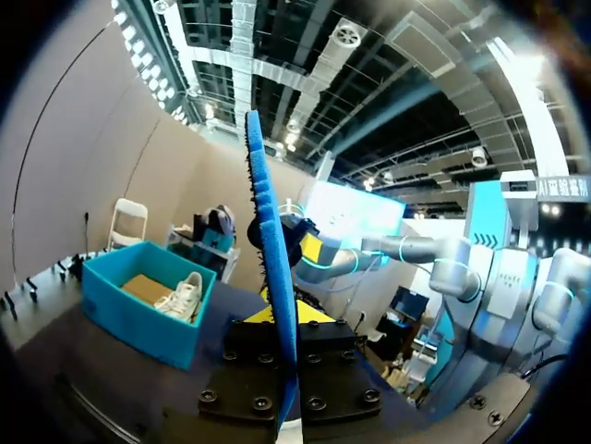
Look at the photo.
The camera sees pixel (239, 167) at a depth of 2.43 m.
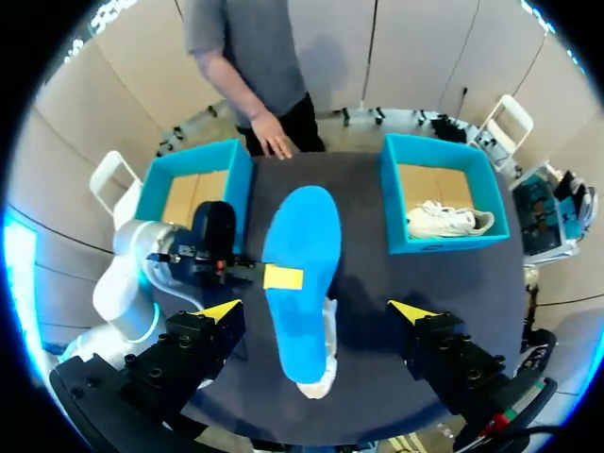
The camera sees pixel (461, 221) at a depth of 0.42 m.
